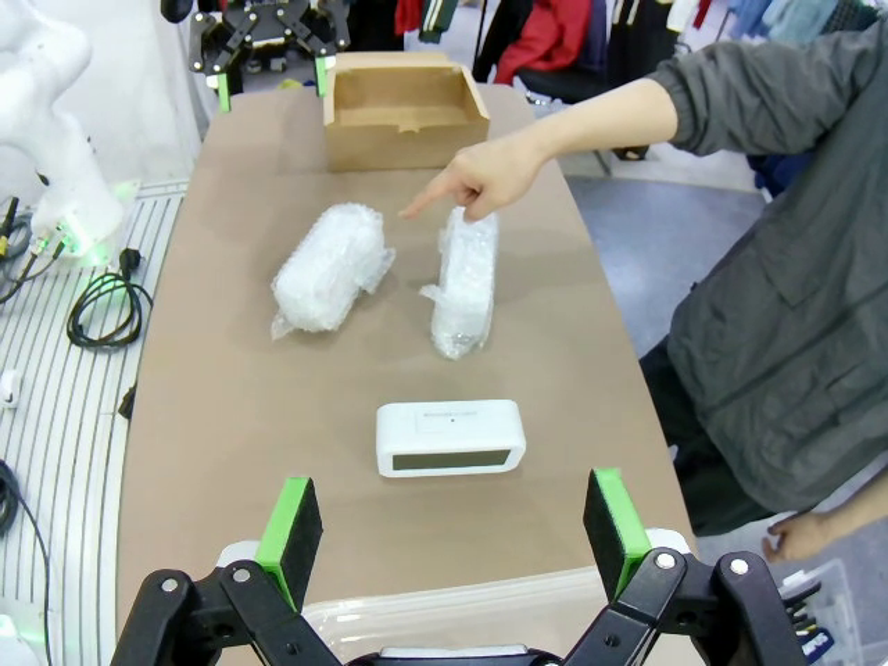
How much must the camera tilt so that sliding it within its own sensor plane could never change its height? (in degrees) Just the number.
35
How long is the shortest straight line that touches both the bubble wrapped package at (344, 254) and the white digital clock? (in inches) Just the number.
5.1
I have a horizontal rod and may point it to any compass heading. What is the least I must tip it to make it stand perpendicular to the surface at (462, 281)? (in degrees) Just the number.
85
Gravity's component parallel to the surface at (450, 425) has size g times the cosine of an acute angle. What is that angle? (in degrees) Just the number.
89
